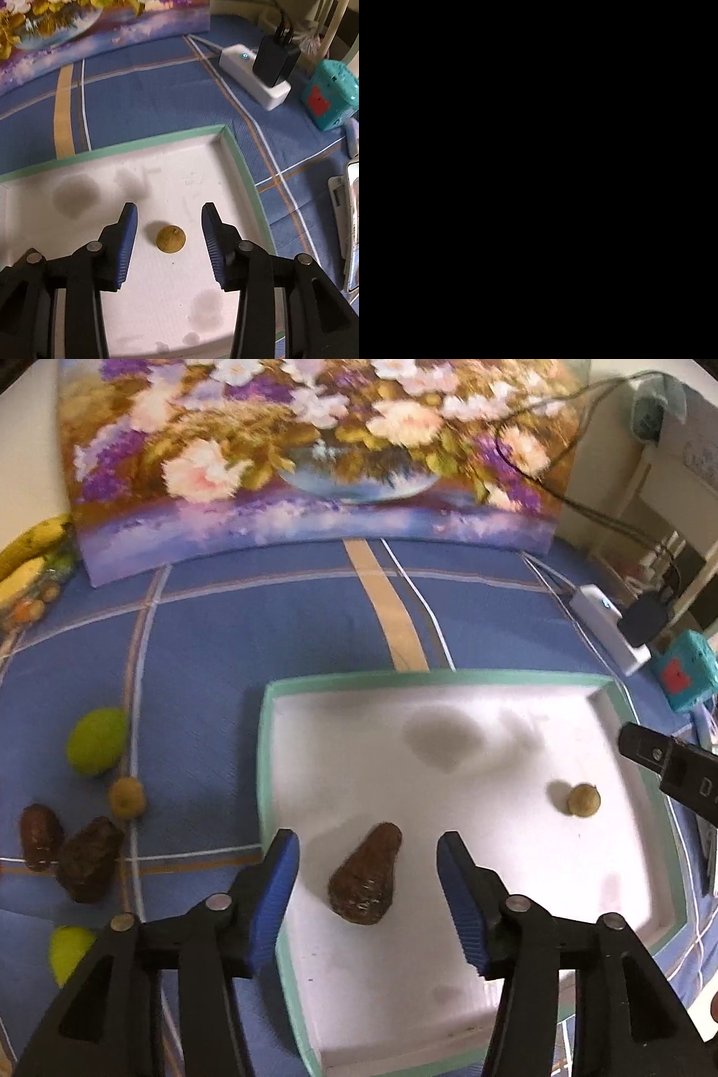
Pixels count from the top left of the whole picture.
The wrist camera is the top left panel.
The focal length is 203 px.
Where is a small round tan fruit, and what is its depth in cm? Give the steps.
Location: (170, 238)
Endpoints: (156, 235), (185, 244)
Size in pixels = √((185 - 156)² + (244 - 235)²) = 30 px
Real size ≈ 2.6 cm
Distance = focal length · real size / size in pixels = 203 · 2.6 / 30 = 17.6 cm
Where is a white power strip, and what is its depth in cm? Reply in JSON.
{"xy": [255, 80], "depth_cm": 24.6}
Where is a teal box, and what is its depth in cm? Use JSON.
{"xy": [334, 94], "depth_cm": 19.0}
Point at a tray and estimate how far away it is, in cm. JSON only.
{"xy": [109, 158], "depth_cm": 20.8}
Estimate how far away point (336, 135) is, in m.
0.23
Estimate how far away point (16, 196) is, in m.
0.20
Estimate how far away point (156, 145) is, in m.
0.21
